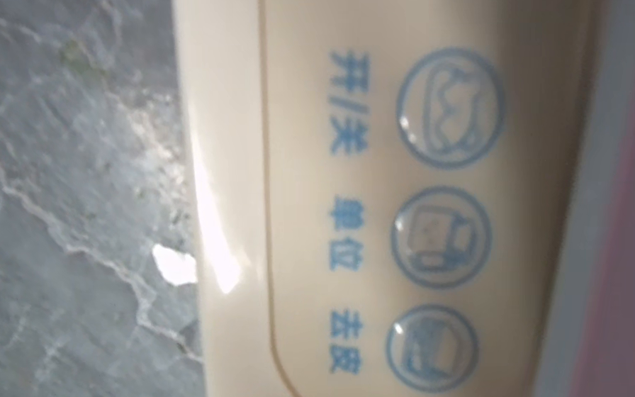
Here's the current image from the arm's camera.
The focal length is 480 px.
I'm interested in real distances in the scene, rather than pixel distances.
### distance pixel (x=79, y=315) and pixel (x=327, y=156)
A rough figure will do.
About 0.06 meters.

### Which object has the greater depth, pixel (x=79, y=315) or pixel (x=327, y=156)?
Pixel (x=79, y=315).

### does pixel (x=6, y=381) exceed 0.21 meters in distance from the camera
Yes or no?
No.

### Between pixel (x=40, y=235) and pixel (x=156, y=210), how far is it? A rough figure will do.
About 0.02 meters.

